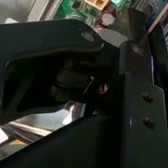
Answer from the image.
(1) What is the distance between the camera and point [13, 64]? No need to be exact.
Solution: 9 centimetres
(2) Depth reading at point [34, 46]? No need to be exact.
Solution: 9 centimetres
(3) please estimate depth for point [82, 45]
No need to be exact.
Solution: 11 centimetres
